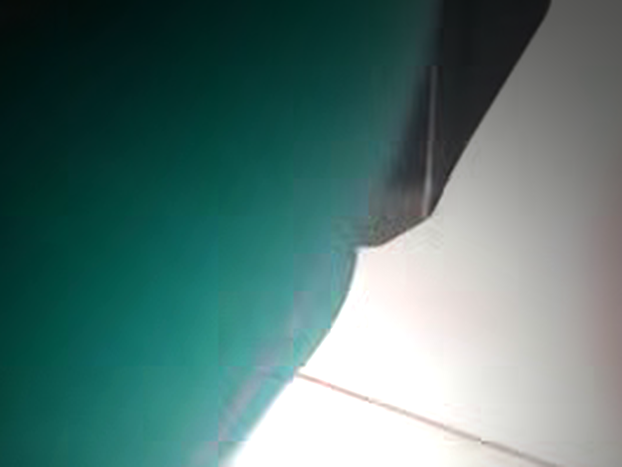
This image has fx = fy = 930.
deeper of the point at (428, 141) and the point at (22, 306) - The point at (428, 141)
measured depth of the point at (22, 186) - 54 mm
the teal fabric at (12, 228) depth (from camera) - 53 mm
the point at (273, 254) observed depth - 61 mm
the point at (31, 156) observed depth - 55 mm
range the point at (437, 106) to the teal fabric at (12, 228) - 33 mm
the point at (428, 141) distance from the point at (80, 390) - 33 mm
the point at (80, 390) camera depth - 54 mm
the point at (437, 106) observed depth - 71 mm
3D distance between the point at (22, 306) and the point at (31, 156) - 9 mm
